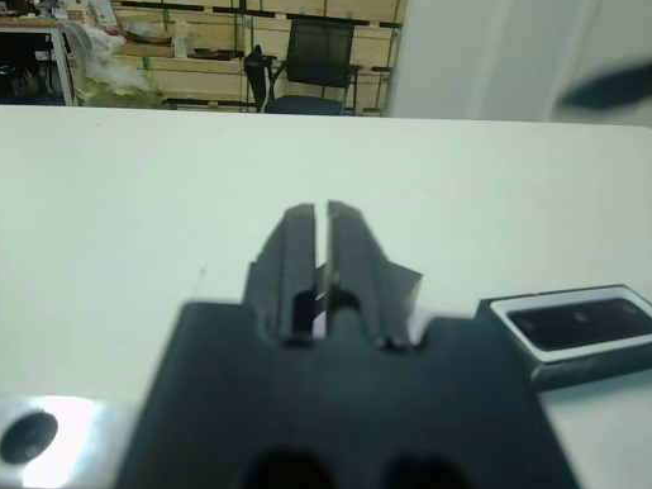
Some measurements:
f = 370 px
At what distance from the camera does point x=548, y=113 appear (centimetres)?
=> About 250.4 centimetres.
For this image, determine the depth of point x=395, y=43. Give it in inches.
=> About 91.6 inches.
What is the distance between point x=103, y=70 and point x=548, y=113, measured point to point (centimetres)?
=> About 279.3 centimetres.
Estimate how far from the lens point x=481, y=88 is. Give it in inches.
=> About 93.6 inches.
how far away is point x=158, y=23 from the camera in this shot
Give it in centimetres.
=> About 233.1 centimetres.
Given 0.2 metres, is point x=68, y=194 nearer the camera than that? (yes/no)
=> No.
